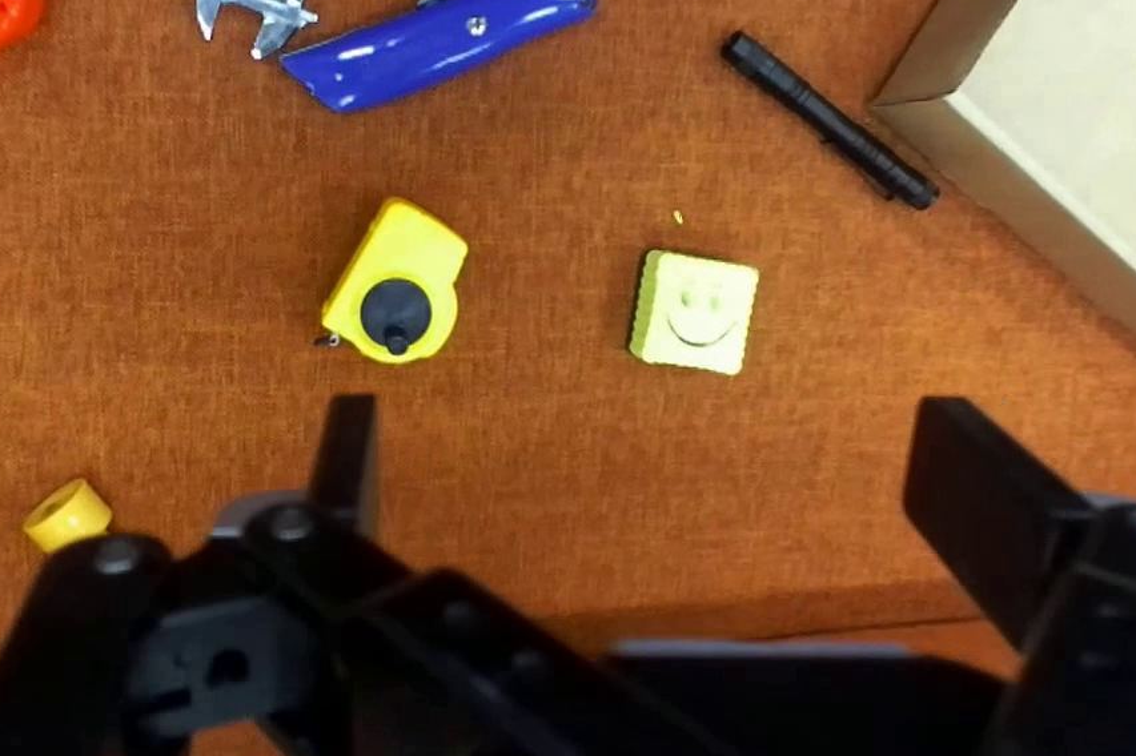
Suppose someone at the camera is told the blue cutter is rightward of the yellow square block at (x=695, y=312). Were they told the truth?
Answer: no
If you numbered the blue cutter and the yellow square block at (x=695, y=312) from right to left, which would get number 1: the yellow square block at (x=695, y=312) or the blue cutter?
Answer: the yellow square block
